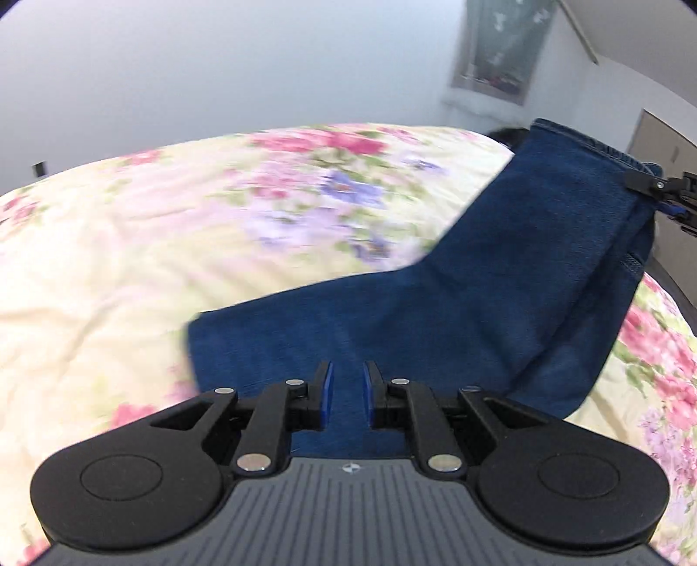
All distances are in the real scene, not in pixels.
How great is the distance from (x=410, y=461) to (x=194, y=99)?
181.4 cm

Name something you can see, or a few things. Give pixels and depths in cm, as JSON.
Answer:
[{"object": "dark blue denim pants", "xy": [458, 314], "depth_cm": 32.4}]

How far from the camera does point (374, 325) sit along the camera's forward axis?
32.8cm

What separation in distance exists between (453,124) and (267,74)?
134.6 centimetres

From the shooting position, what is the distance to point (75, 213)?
408 millimetres

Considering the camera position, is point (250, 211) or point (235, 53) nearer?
point (250, 211)

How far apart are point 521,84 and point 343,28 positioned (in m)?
1.518

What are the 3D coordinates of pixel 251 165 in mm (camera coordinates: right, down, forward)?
(-180, -229, 544)

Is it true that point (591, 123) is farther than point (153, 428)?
Yes

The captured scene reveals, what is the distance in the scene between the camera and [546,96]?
1.992 meters

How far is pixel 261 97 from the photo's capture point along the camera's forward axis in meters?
1.454

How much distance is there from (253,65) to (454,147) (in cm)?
124.4

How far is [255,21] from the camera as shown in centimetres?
114.0

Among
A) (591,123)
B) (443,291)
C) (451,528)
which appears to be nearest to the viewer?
(451,528)

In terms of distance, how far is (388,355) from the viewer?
304mm

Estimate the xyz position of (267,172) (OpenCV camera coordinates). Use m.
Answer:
(-0.146, -0.209, 0.534)

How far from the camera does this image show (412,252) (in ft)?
1.425

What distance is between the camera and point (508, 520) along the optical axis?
41mm
